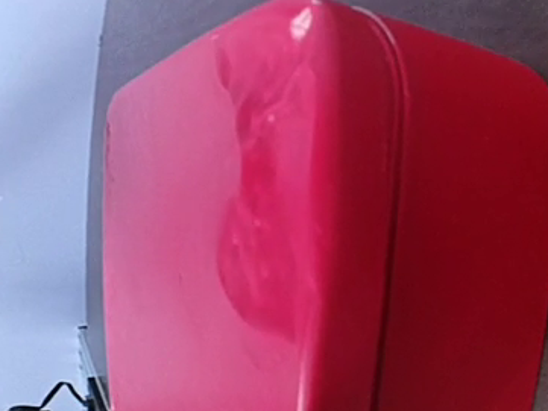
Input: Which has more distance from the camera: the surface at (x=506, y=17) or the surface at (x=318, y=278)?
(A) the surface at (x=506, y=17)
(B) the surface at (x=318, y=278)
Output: A
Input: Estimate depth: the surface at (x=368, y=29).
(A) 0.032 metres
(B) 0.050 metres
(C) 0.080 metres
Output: C
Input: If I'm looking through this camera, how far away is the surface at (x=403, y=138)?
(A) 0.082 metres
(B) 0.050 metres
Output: A
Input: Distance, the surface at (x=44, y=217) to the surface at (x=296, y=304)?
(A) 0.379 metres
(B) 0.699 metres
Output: B
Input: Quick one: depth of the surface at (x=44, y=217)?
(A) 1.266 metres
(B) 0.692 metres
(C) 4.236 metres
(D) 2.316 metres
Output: B
